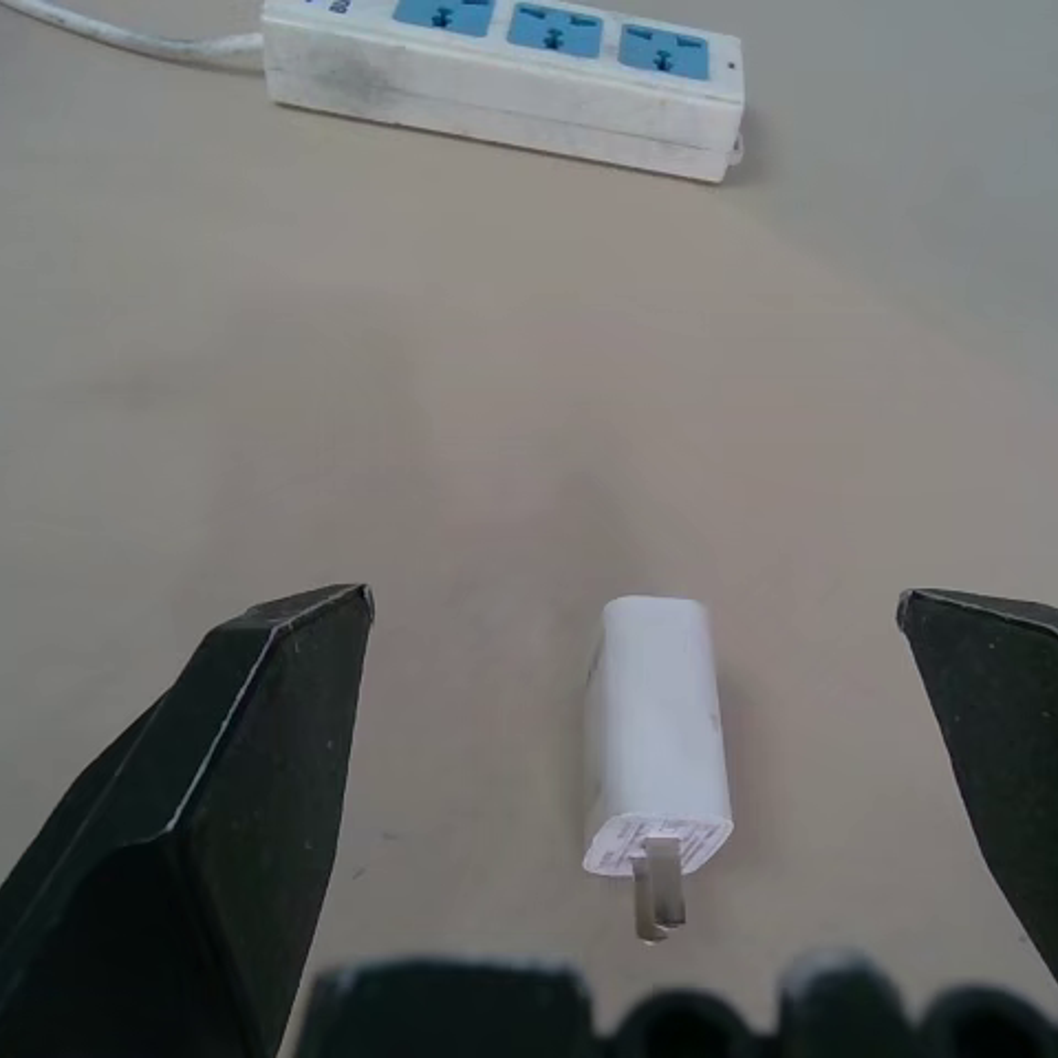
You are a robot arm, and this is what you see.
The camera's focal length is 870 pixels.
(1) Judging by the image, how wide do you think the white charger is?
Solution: 1.1 in
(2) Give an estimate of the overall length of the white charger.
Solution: 2.6 in
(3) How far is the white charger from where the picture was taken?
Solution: 6.6 in
